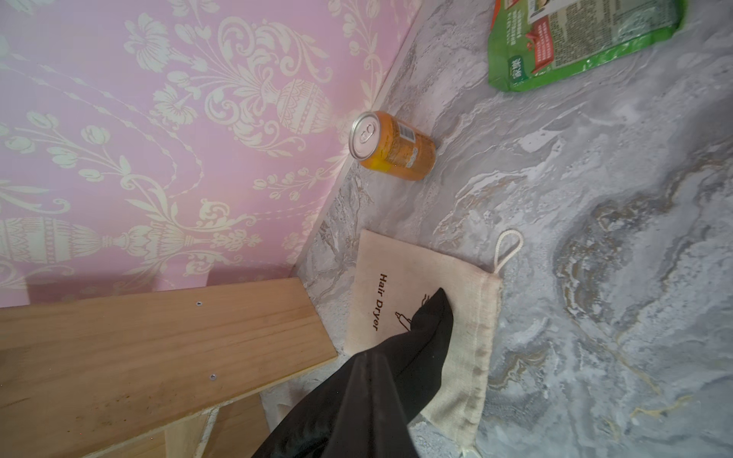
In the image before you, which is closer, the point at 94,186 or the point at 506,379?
the point at 506,379

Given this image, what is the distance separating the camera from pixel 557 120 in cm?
26.6

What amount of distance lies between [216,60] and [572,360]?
50.5cm

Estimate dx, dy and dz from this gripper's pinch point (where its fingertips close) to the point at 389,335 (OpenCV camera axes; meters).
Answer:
(0.035, 0.114, 0.314)

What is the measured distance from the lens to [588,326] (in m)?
0.242

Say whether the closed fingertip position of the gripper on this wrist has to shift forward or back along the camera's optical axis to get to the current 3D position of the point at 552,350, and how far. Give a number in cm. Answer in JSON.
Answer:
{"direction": "forward", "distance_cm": 16.5}

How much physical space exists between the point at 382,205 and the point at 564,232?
24.8 cm

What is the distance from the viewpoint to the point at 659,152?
0.704ft

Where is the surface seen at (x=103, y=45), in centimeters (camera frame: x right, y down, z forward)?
(-27.2, -17.2, 26.5)

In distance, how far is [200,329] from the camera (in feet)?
1.356

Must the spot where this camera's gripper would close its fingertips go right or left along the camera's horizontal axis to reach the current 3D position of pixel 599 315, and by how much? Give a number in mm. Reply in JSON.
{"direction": "right", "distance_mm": 214}

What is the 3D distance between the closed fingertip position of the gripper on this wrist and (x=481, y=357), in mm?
262

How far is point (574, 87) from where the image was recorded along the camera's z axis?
25.7cm

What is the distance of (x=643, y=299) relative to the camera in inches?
8.57

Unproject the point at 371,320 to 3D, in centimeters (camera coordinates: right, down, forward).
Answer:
(0.8, 15.1, 43.6)

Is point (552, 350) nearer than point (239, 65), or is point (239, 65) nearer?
point (552, 350)

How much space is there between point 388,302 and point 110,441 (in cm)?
35.7

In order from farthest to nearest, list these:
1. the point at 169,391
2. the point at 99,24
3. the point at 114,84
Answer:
1. the point at 169,391
2. the point at 114,84
3. the point at 99,24

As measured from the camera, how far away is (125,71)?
0.285m

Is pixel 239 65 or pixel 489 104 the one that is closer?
pixel 489 104

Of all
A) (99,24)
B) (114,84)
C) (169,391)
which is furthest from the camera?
(169,391)

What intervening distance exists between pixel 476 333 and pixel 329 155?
0.377 m

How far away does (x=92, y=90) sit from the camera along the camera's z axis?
281mm

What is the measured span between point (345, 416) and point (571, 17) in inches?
13.91

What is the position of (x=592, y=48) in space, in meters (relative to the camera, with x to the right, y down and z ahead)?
(0.210, -0.153, 0.239)

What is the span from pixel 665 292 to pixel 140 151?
1.885 ft

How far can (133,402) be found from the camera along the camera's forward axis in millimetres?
312
